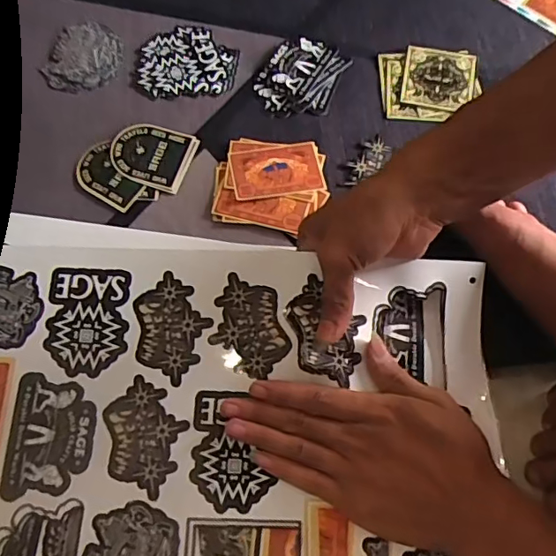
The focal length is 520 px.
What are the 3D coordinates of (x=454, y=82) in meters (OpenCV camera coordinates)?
(0.171, -0.189, 0.506)

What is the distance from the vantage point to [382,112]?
0.499 metres

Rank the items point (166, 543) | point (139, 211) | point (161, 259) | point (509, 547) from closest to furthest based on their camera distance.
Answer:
point (509, 547)
point (166, 543)
point (161, 259)
point (139, 211)

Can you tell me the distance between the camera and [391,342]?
1.271 feet

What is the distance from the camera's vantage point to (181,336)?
1.227 feet

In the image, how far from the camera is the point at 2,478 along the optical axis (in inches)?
13.55

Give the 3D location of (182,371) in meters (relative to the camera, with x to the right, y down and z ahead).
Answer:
(-0.067, 0.066, 0.370)

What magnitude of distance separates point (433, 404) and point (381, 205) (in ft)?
0.438

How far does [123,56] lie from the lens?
1.691 ft

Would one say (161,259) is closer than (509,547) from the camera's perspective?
No

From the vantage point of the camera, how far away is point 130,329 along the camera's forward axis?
37.5 centimetres

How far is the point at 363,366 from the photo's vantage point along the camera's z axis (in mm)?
363

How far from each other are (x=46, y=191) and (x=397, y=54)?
1.168 feet

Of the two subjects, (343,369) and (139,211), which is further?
(139,211)

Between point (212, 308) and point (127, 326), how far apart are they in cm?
6.2

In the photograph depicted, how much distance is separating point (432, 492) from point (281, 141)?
31.8 cm

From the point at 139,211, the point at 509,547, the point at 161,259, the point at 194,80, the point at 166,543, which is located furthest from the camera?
the point at 194,80

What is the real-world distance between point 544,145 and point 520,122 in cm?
2.0

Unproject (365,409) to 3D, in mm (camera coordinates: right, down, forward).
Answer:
(57, 86, 342)

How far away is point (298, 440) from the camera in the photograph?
345 mm

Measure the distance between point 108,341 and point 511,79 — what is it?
1.019ft

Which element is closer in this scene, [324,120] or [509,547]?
[509,547]

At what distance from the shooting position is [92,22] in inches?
20.63
